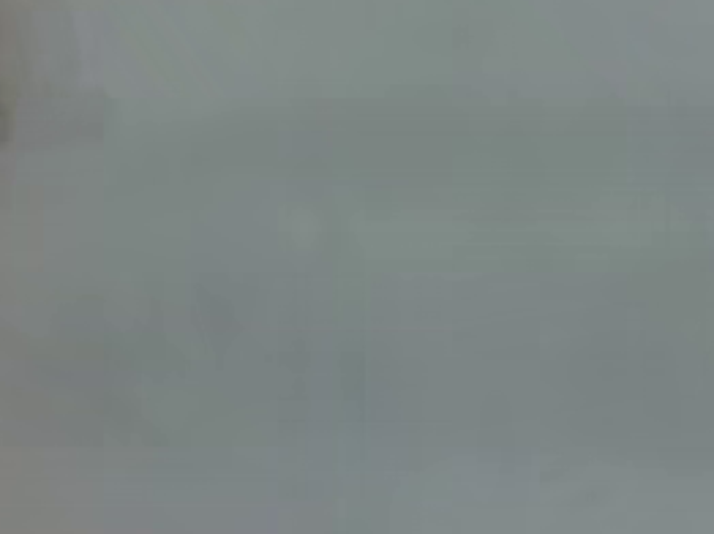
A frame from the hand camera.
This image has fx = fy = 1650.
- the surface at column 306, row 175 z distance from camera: 56.3 centimeters
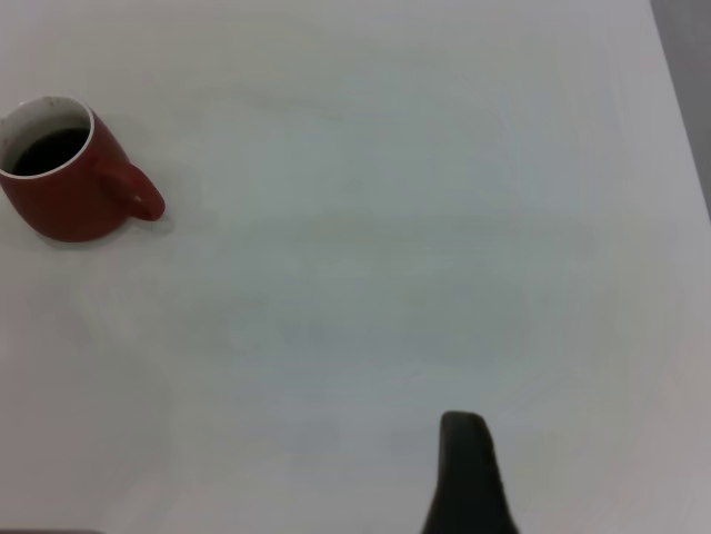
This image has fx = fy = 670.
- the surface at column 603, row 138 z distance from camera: 61.0 centimeters
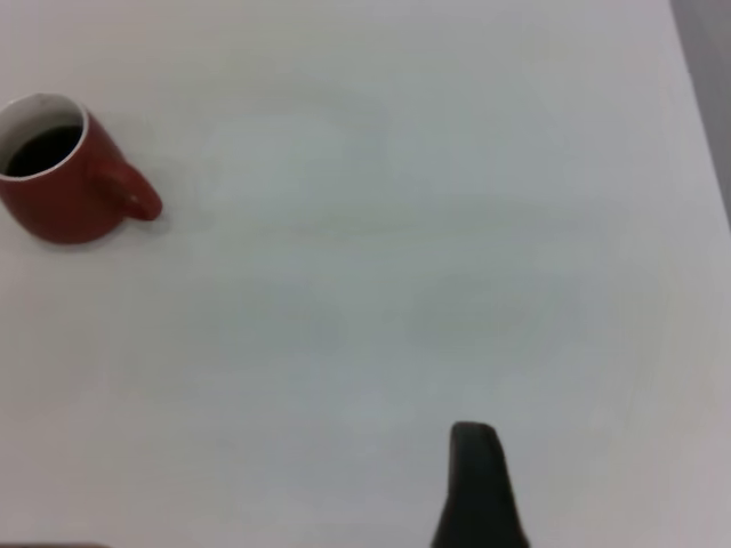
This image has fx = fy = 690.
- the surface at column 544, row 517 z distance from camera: 45.6 centimeters
